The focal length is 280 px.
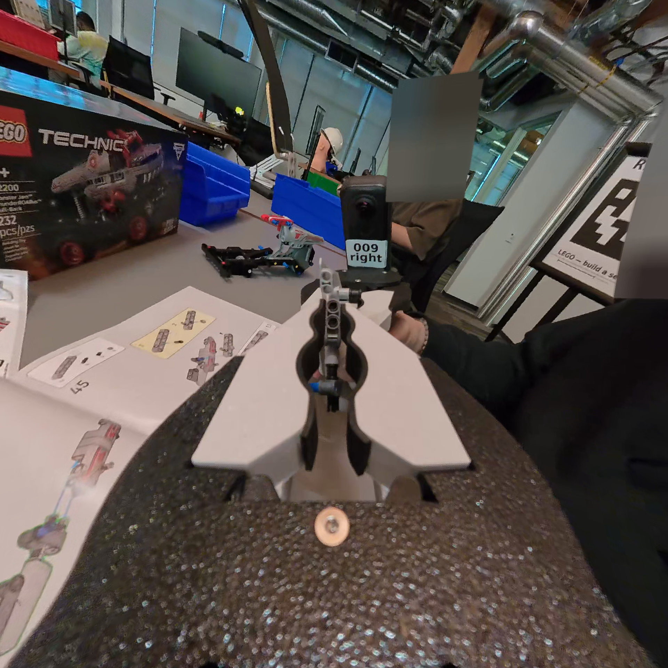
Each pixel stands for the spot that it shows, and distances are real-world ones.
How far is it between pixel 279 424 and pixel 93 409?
0.175 meters

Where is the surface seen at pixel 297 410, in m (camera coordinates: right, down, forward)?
(-0.010, 0.021, 0.077)

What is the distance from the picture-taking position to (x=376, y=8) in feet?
13.512

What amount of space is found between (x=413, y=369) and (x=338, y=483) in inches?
6.09

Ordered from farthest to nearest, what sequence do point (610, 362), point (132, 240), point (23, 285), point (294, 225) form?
point (294, 225)
point (132, 240)
point (610, 362)
point (23, 285)

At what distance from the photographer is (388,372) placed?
9.0 cm

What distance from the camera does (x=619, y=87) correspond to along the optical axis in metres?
2.619

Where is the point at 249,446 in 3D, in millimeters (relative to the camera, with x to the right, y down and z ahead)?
(-20, 27, 68)

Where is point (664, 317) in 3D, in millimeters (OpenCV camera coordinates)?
(314, -16, 266)

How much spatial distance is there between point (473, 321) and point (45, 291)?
13.280 ft

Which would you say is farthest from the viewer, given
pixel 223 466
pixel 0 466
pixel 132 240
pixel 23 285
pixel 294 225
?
pixel 294 225

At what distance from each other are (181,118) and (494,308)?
4162 mm

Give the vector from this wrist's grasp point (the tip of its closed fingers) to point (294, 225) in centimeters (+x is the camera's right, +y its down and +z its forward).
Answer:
(-11.6, -30.8, 67.9)

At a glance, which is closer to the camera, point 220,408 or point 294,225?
point 220,408

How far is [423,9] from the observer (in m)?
3.826

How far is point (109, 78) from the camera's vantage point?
325.6 cm

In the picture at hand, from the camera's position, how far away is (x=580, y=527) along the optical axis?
21.9 cm

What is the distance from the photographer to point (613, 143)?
293.6cm

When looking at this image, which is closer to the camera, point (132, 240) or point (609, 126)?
point (132, 240)

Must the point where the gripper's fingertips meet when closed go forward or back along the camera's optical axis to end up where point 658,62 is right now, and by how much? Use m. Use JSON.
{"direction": "forward", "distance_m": 2.457}

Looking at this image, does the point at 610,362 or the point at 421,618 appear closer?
the point at 421,618

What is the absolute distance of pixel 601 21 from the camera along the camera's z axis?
2.272m

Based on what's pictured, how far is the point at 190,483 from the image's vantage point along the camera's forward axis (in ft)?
0.198

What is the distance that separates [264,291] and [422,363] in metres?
0.351

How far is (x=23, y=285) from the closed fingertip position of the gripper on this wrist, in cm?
25.9

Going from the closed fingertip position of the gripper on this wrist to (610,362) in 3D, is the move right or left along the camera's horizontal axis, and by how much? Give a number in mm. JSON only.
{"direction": "right", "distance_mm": 279}

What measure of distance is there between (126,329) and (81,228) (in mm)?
124
